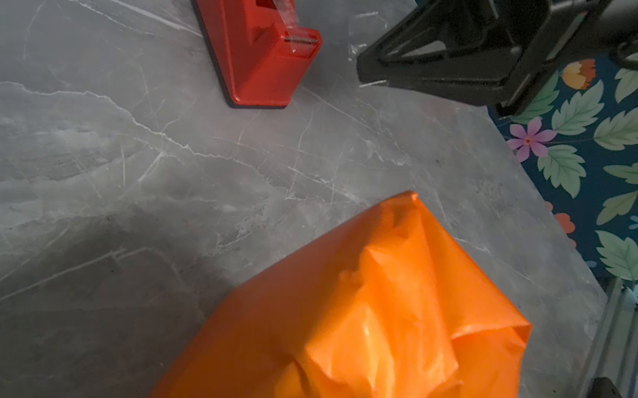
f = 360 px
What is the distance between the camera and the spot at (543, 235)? 23.2 in
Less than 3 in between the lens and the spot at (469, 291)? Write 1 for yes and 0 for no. 0
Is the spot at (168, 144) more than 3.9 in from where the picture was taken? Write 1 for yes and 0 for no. 1
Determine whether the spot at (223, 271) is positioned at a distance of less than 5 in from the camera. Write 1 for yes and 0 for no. 0
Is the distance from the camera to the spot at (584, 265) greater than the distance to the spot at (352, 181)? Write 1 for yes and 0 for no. 1
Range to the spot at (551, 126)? 26.5 in
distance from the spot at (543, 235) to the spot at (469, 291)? 20.6 in
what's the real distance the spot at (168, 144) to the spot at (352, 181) 6.6 in
